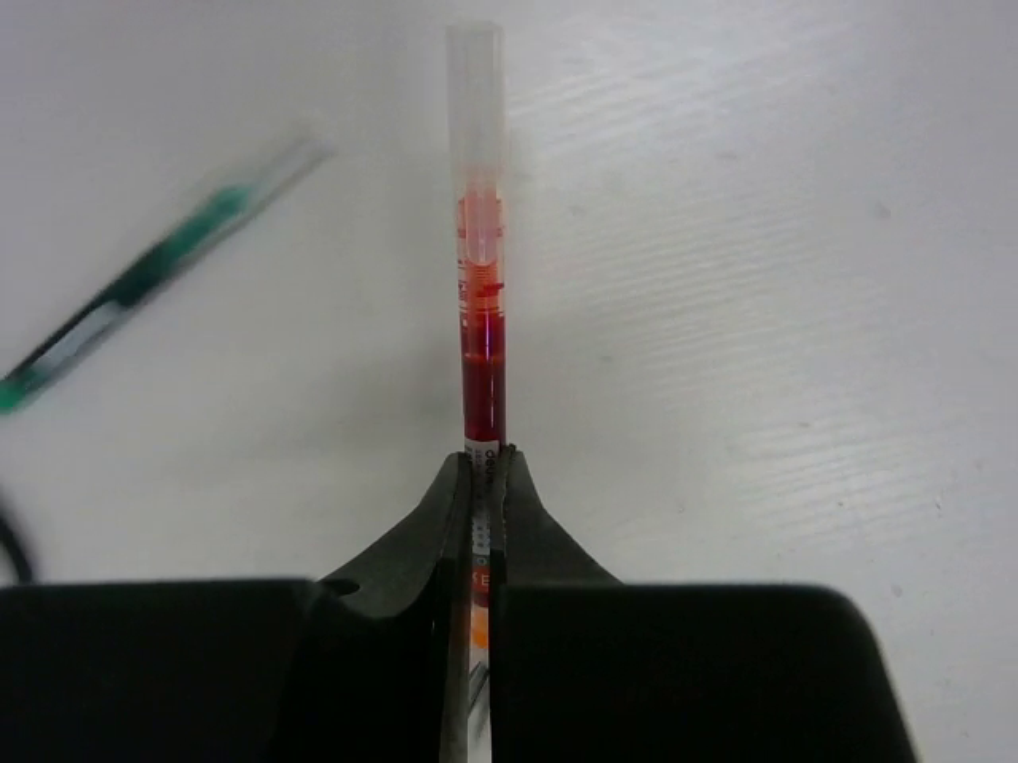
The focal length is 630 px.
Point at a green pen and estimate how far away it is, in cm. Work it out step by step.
Position in the image: (242, 197)
Edges: (142, 253), (166, 282)
Size in the image = sqrt((166 - 142)**2 + (282 - 253)**2) = 38 px
Real size ~ 1.1 cm
Depth = focal length * real size / size in the image = 630 * 1.1 / 38 = 18.2 cm
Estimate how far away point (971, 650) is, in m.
0.206
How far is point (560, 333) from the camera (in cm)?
19.0
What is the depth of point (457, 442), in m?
0.201
